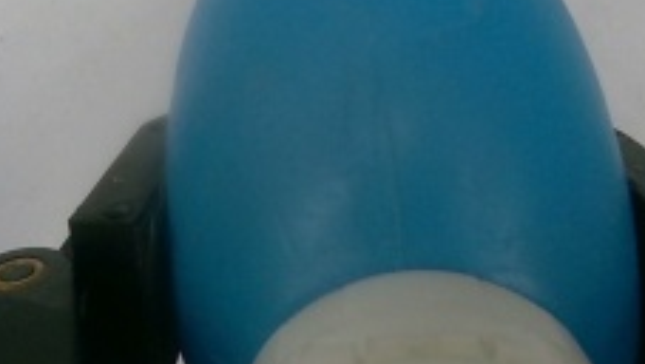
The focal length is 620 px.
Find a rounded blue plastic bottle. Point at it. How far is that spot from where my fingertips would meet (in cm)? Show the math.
Where the fingertips would meet: pixel (365, 155), depth ~ 11.4 cm
Rounded blue plastic bottle: pixel (390, 146), depth ~ 7.5 cm
Ahead = object depth - fingertip depth = 7.5 - 11.4 = -3.9 cm
Right of the fingertips ~ 0.0 cm
Down from the fingertips ~ -0.4 cm
Total distance = sqrt(ahead**2 + right**2 + down**2) = sqrt((-3.9)**2 + 0.0**2 + (-0.4)**2) = 3.9 cm
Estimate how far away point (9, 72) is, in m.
0.233
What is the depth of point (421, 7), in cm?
8.4
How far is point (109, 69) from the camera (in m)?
0.234
